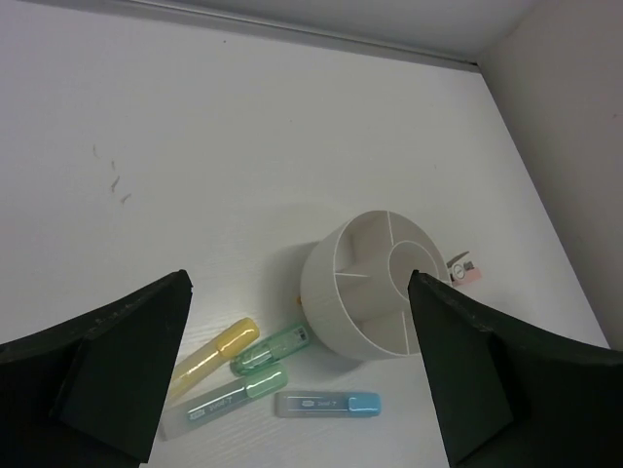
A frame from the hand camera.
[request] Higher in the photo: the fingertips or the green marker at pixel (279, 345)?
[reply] the fingertips
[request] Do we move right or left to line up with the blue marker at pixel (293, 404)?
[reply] left
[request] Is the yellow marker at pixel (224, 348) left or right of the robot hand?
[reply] left
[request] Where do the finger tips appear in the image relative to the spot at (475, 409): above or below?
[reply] above
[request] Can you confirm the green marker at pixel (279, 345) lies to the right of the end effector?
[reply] no
